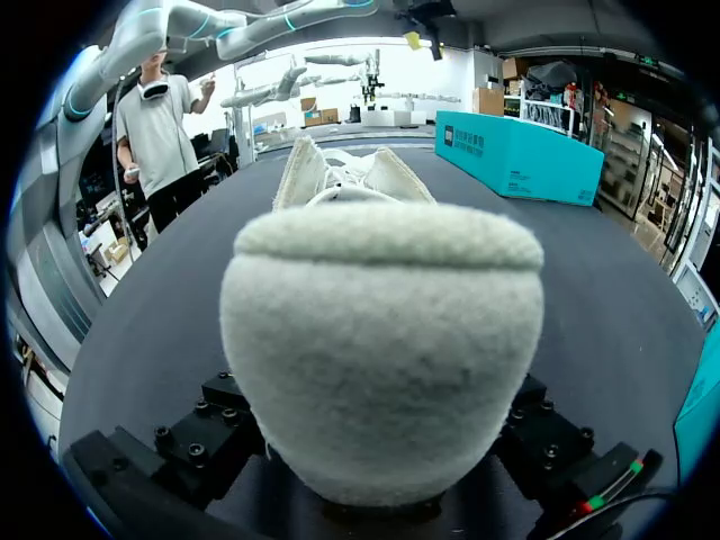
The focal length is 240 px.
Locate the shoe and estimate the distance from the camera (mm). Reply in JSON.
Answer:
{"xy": [383, 360], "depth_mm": 43}

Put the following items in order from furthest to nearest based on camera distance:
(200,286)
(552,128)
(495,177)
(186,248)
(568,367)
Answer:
(552,128)
(495,177)
(186,248)
(200,286)
(568,367)

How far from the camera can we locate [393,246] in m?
0.044

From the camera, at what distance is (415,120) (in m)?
1.954

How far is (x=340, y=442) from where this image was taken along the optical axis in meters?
0.049

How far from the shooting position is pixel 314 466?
5.4cm

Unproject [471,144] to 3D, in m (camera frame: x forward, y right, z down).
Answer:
(0.406, 0.200, -0.275)

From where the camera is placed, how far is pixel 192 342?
14.3cm

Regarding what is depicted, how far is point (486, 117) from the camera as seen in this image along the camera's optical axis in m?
0.327

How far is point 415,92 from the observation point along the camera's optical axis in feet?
10.161

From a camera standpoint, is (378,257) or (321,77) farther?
(321,77)

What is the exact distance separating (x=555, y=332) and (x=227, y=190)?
0.655 metres

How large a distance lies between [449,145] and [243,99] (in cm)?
166.5

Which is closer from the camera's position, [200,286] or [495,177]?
[200,286]

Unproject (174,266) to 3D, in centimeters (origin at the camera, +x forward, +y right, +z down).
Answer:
(23.1, -26.7, -1.5)

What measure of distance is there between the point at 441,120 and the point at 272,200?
49.0 cm

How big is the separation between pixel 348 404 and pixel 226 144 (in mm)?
2947

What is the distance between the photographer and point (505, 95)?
310.5cm
